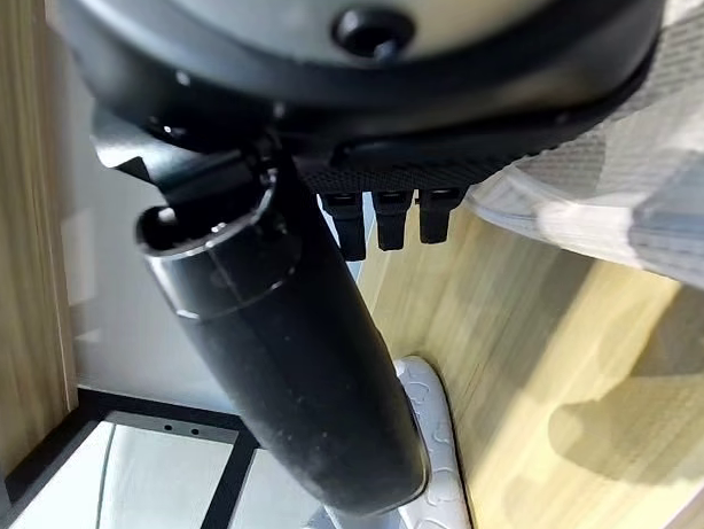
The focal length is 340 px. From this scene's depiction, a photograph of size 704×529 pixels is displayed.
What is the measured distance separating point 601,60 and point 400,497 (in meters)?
0.097

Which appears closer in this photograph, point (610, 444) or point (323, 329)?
point (323, 329)

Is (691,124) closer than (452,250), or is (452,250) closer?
(691,124)

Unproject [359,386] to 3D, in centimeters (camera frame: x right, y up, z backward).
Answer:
(0.1, -2.5, -6.9)

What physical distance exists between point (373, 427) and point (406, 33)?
0.231 feet

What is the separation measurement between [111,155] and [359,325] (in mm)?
52

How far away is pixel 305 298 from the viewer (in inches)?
2.47

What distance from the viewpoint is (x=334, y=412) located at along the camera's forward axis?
0.070m

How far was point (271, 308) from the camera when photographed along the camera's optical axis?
0.060m

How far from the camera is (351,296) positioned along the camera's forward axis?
0.227 ft

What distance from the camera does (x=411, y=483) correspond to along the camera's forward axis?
84 mm

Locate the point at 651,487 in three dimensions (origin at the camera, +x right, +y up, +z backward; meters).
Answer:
(0.086, -0.064, -0.096)

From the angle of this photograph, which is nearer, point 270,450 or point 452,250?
point 270,450

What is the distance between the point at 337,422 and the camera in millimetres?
71

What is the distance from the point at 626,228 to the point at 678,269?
0.052 ft

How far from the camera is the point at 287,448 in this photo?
73 millimetres

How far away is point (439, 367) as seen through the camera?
264 millimetres

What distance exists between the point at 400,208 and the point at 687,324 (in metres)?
0.088

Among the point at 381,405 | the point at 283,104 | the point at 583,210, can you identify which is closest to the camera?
the point at 283,104

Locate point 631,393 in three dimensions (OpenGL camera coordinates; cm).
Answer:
(8.7, -4.0, -10.6)

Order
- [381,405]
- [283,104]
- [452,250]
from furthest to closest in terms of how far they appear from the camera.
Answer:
[452,250] → [381,405] → [283,104]

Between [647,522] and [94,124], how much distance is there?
16.3 centimetres

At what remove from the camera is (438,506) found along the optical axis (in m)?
0.186
